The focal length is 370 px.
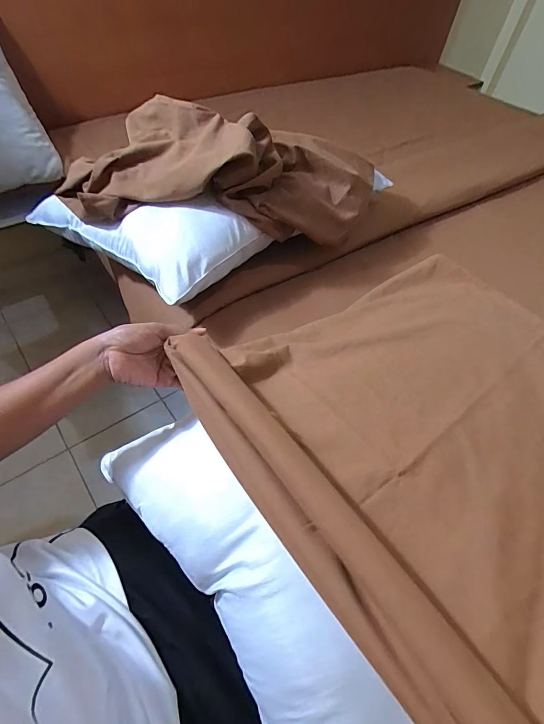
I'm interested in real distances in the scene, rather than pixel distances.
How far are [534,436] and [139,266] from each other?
2.019ft

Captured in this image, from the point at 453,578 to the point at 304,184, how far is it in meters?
0.661

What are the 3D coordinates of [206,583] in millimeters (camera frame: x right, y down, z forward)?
(-69, 234, 389)

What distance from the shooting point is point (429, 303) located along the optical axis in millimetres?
522

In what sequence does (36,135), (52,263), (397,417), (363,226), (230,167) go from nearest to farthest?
1. (397,417)
2. (230,167)
3. (363,226)
4. (36,135)
5. (52,263)

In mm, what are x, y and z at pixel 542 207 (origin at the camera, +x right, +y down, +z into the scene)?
(801, -459, 1096)

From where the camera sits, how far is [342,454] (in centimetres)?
36.2

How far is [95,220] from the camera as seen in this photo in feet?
2.146

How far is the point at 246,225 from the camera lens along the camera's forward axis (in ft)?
2.162

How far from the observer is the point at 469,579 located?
0.295 m

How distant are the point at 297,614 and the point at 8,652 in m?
0.214

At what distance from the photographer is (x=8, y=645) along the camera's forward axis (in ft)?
0.702

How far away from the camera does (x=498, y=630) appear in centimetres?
27.5

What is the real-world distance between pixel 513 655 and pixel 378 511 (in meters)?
0.128

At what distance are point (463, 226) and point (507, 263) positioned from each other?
0.154 meters

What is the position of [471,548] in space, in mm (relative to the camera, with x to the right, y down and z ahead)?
(168, 157, 311)

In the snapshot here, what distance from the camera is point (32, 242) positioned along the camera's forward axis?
56.20 inches

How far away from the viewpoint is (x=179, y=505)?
0.401 metres

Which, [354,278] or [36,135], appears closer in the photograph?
[354,278]

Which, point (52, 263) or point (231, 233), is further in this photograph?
point (52, 263)

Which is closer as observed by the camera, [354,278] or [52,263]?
[354,278]

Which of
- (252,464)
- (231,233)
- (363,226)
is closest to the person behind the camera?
(252,464)

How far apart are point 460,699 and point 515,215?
120.4 centimetres
